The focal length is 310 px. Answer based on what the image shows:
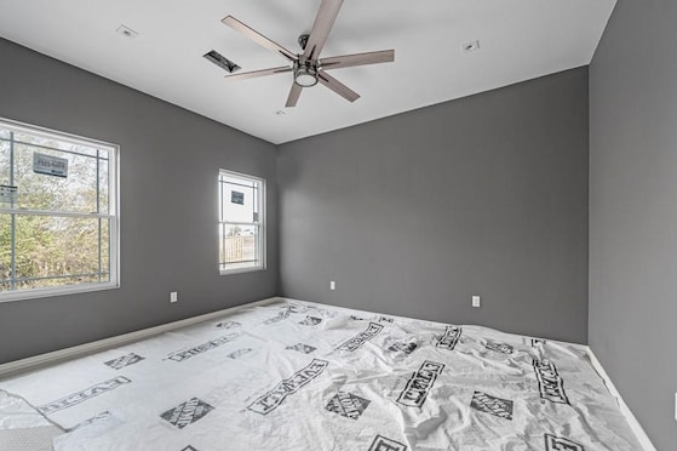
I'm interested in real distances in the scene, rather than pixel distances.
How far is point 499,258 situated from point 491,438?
2.05m

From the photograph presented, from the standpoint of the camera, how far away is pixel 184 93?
340 centimetres

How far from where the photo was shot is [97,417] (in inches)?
69.6

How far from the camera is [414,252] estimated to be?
12.5 feet

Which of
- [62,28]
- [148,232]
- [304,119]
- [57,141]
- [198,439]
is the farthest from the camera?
[304,119]

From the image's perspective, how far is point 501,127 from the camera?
3348 mm

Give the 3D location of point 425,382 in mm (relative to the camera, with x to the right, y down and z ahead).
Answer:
(632, 1147, 2219)

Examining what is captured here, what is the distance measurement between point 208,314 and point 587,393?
150 inches

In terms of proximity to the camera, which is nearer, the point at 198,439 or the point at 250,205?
the point at 198,439

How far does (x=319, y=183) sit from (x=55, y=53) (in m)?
3.04

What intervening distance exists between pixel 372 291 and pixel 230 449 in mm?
2762

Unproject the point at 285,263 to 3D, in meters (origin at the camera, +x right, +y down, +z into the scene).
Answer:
(-0.87, 0.62, 4.92)

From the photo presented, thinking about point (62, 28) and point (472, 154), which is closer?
point (62, 28)

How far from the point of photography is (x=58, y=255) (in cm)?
274

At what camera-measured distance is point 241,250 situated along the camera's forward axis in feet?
14.9

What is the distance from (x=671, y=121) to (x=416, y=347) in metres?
2.28

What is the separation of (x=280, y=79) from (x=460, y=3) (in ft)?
5.48

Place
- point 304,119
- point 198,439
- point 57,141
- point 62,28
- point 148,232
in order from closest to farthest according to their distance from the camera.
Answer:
point 198,439 → point 62,28 → point 57,141 → point 148,232 → point 304,119

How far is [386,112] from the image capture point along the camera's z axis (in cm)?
395

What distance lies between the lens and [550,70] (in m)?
3.04

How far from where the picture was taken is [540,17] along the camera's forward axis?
236cm

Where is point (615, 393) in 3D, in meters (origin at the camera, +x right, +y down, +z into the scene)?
(1.84, 1.12, 2.06)

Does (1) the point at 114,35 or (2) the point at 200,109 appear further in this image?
(2) the point at 200,109
